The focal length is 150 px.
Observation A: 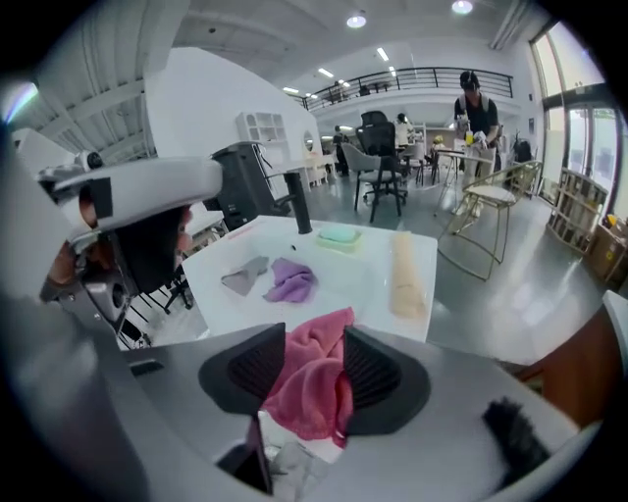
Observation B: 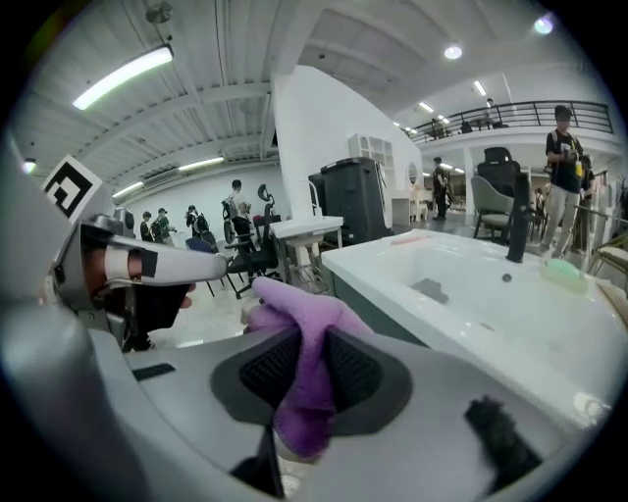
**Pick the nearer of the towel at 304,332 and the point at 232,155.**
towel at 304,332

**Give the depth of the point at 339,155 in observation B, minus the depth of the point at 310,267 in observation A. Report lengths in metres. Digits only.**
1.939

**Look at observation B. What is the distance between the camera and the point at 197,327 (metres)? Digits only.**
1.136

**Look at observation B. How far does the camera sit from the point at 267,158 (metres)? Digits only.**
3.739

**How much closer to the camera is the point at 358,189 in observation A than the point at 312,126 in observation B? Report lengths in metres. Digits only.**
0.349

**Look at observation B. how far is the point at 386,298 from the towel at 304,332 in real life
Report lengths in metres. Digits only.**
0.129

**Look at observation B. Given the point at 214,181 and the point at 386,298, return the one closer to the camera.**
point at 386,298

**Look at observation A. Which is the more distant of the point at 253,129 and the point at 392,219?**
point at 253,129

